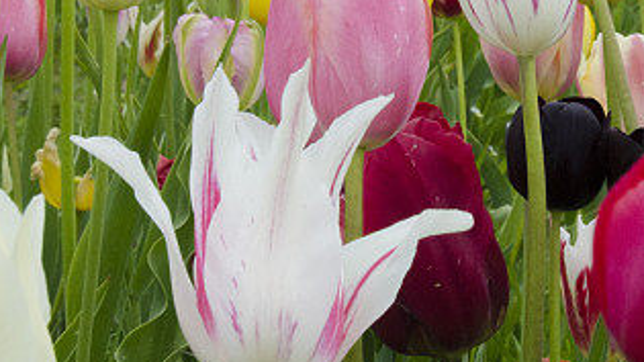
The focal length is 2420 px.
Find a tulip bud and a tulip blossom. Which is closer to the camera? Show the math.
Tulip bud: pixel (442, 262), depth ≈ 68.5 cm
Tulip blossom: pixel (277, 240), depth ≈ 57.4 cm
Compare the depths: 57.4 < 68.5
Closer: tulip blossom
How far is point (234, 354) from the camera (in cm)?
57.2
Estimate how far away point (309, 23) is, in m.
0.672
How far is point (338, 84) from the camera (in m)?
0.671
